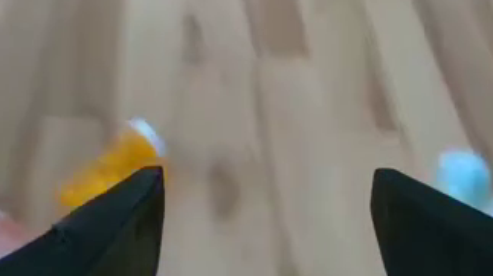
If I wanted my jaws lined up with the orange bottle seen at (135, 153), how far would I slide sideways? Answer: Approximately 6.5 centimetres left.
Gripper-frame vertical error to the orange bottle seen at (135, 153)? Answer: Shift 6.4 centimetres down.
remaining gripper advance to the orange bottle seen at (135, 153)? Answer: Roughly 15.5 centimetres.
